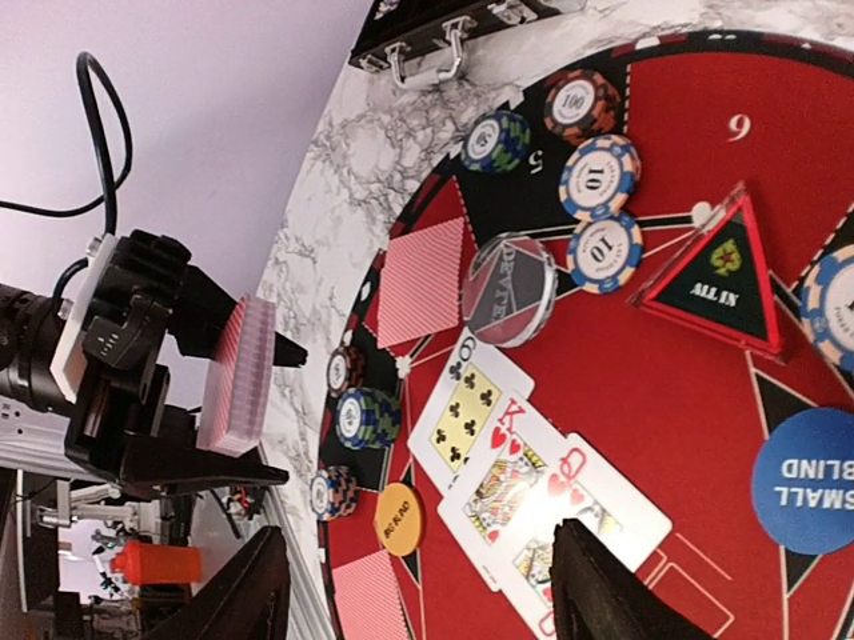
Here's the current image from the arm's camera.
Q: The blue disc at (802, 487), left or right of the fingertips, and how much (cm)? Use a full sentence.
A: The horizontal offset in the image from the tool tip to the blue disc at (802, 487) is 12.5 cm right.
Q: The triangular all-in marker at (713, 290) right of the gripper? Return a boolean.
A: True
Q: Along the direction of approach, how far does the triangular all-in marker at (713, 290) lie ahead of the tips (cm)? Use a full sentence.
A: The approach depth from the fingertips to the triangular all-in marker at (713, 290) is about 7.5 cm.
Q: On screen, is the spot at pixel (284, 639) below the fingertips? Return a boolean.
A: True.
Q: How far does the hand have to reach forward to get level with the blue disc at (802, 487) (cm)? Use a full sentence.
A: For the fingertips to be even with the blue disc at (802, 487), the arm must advance 0.9 cm.
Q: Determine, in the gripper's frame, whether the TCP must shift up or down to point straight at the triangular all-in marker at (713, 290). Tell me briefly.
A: It's up in the gripper's frame.
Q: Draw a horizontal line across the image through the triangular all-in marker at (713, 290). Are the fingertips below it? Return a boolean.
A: True.
